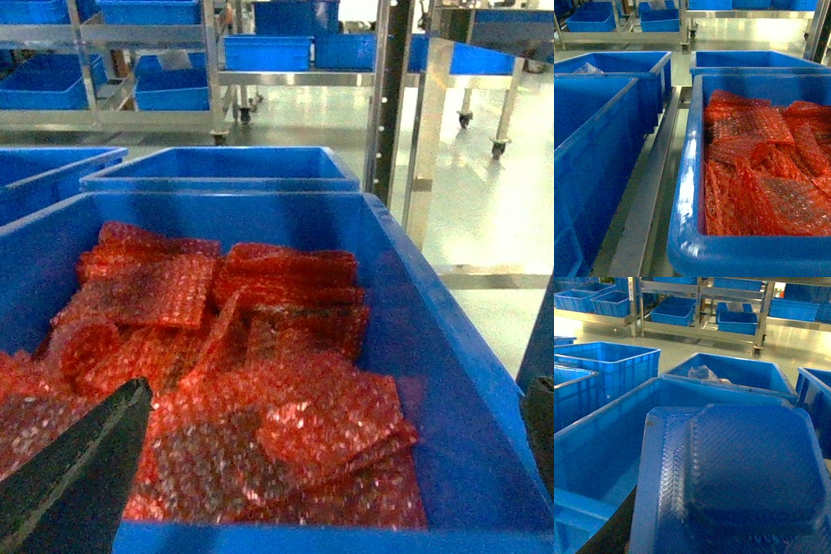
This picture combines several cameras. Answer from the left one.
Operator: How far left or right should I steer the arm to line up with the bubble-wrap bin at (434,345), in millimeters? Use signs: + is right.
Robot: 63
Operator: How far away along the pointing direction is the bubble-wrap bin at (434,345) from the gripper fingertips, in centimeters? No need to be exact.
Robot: 12
